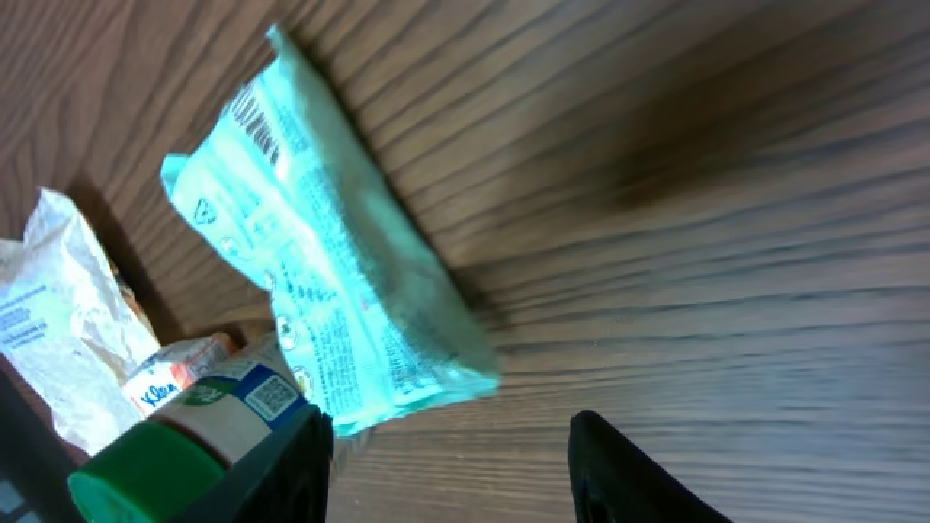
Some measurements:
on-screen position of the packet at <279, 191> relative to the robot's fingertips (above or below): Above
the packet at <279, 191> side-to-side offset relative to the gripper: Left by 0.054 metres
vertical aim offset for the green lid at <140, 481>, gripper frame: Down by 0.043 metres
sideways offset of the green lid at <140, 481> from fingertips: Left by 0.093 metres
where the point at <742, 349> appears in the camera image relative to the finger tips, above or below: Above
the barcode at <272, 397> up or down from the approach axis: Down
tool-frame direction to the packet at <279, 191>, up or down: Up
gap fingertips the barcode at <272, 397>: 0.100 metres
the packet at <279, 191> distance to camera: 0.140 metres
